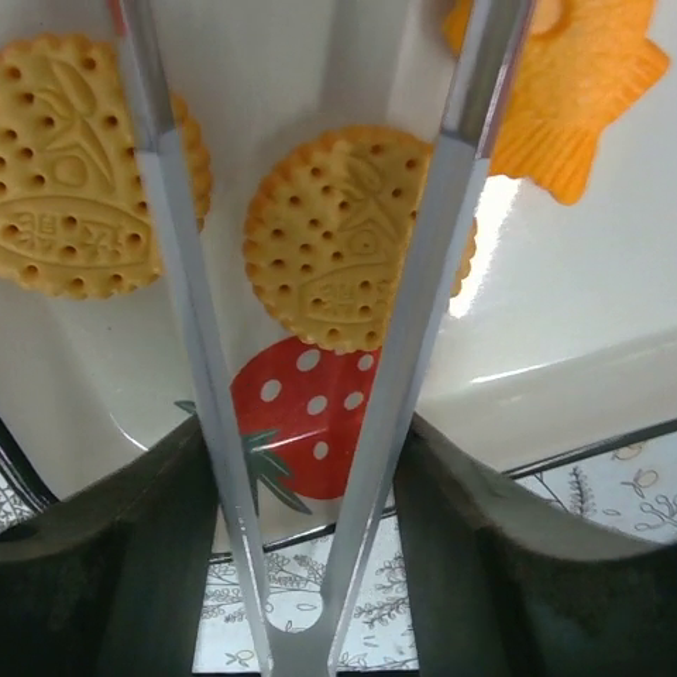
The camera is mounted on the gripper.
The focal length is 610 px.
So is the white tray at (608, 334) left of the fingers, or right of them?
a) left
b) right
b
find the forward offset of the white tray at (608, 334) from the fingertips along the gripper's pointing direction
0.020 m.
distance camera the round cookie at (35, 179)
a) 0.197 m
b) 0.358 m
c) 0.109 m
c
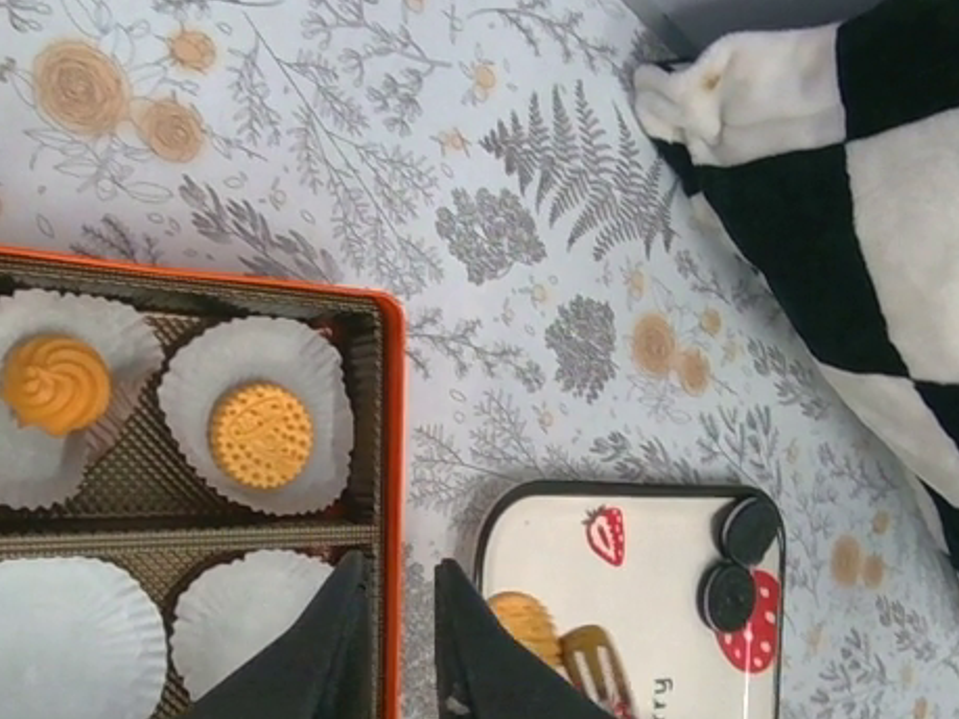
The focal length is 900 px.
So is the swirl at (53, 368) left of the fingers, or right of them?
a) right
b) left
b
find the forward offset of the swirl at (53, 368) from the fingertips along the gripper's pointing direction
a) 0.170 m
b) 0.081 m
a
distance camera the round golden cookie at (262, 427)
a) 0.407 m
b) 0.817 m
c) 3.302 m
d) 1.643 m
a
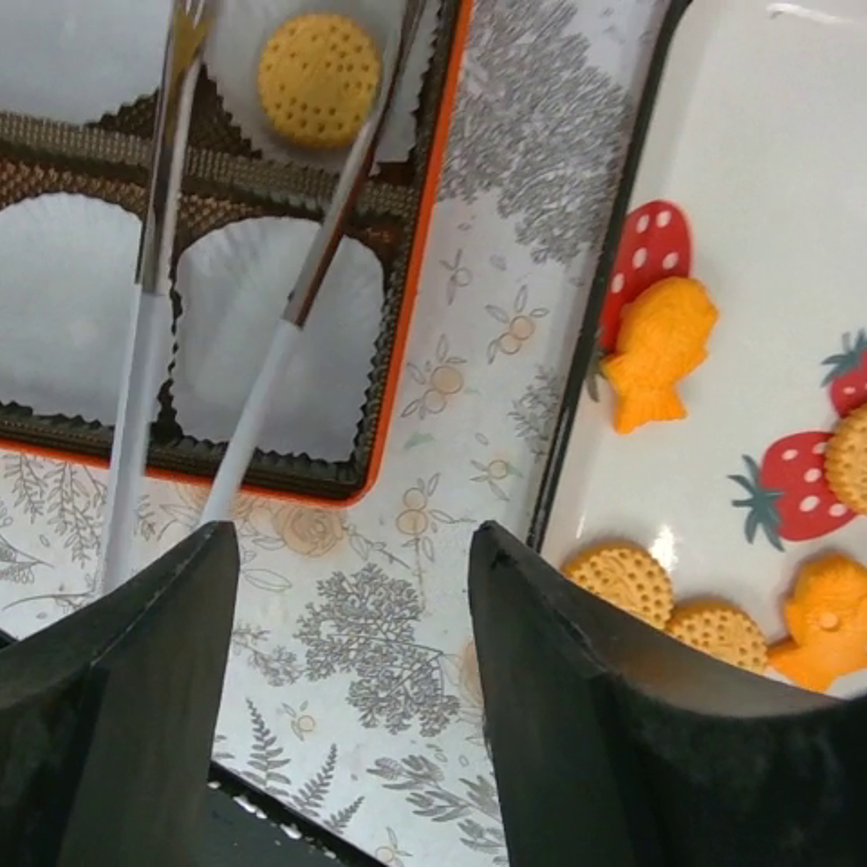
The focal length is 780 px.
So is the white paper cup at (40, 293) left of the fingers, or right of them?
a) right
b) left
b
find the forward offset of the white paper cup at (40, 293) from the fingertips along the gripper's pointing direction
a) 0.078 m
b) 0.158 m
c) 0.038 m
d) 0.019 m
b
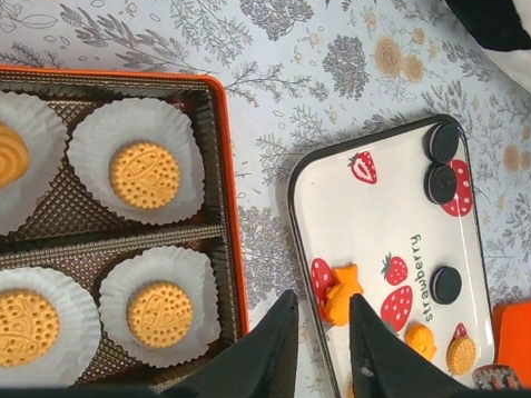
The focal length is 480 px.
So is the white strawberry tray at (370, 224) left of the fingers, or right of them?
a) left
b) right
b
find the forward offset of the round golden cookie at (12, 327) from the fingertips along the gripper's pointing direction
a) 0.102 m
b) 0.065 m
b
